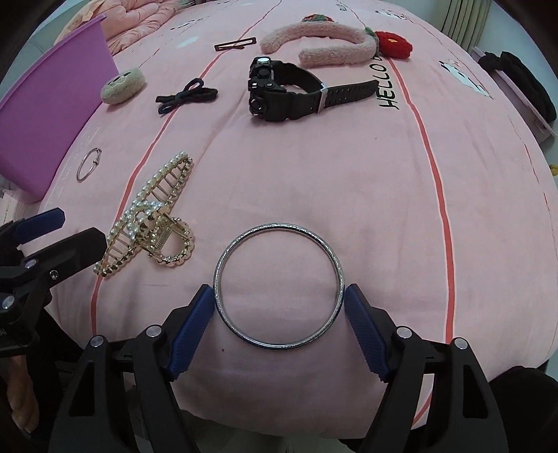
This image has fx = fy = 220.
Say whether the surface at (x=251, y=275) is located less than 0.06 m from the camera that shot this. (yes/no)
no
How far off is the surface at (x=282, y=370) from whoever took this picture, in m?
0.100 m
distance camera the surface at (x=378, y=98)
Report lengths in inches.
6.6 in
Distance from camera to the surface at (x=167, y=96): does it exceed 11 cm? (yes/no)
yes
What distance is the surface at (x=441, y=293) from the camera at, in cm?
10.3 cm
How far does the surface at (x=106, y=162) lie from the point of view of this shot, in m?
0.164 m
